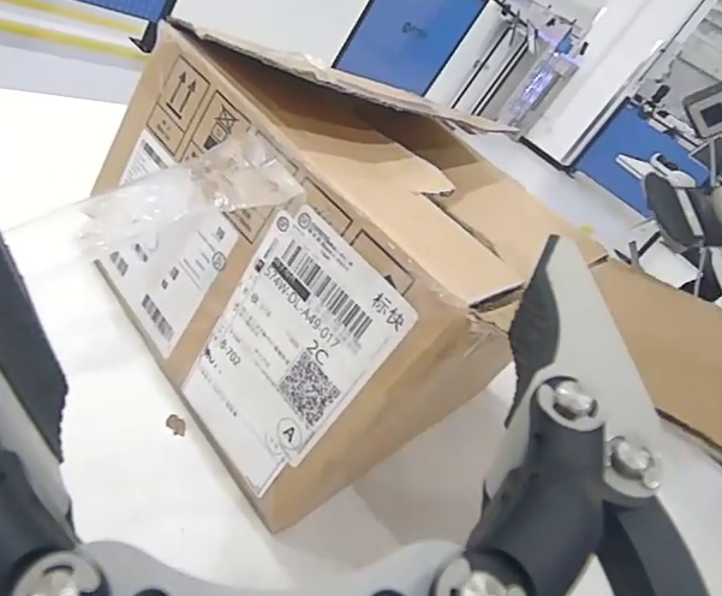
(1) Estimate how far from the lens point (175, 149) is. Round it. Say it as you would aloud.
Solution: twelve inches
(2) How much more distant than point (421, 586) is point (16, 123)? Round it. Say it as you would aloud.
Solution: fourteen inches
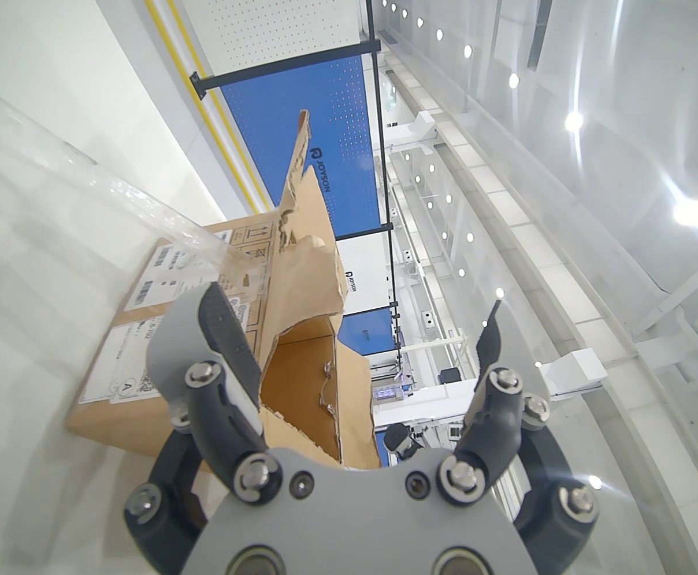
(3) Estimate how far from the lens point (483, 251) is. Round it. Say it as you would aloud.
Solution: two hundred fifty-five inches
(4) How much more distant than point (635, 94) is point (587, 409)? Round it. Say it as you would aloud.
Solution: forty-six inches
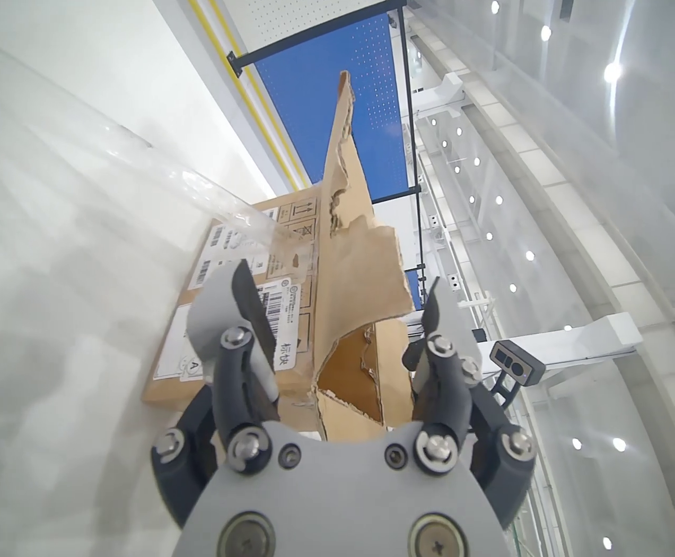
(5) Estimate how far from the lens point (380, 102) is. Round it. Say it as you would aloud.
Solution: seventy-six inches
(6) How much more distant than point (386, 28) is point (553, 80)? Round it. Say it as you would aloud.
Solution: one hundred twenty-four inches
